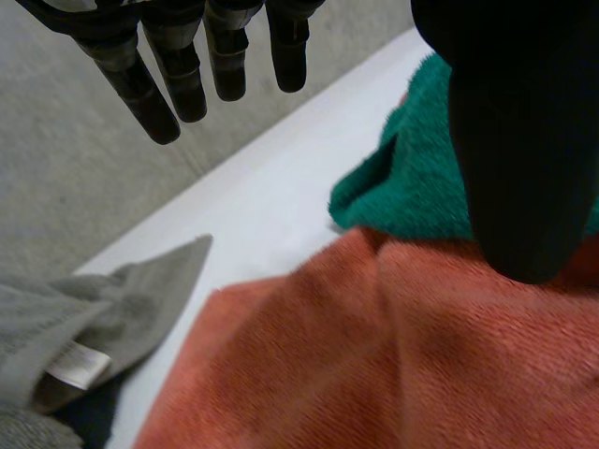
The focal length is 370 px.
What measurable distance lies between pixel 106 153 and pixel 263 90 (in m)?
0.314

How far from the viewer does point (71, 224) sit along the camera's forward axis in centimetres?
58.0

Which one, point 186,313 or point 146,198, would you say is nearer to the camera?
point 186,313

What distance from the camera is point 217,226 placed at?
0.431 metres

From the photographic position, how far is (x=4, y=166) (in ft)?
1.697

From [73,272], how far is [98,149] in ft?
0.678

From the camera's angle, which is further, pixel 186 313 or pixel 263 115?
pixel 263 115

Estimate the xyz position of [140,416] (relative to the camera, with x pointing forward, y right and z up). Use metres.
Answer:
(0.230, -0.101, -0.120)

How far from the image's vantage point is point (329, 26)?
2.578 ft

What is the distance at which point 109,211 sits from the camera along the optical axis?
60.8cm

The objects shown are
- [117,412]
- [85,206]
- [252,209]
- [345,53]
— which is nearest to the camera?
[117,412]

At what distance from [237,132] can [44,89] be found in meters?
0.308

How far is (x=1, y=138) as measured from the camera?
1.666ft

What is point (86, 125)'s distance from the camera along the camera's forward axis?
1.824 feet

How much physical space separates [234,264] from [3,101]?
1.421 feet

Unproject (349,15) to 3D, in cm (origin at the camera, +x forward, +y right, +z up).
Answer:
(80.7, 10.9, 47.0)

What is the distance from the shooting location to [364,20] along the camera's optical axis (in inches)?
32.80

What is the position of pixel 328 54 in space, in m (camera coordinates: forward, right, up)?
(0.802, 0.061, 0.380)

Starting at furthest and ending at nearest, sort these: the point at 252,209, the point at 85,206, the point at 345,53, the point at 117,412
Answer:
the point at 345,53, the point at 85,206, the point at 252,209, the point at 117,412

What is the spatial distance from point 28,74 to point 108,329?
42.6 centimetres

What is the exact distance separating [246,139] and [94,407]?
56.3 centimetres

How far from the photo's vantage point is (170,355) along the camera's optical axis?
26.8 centimetres
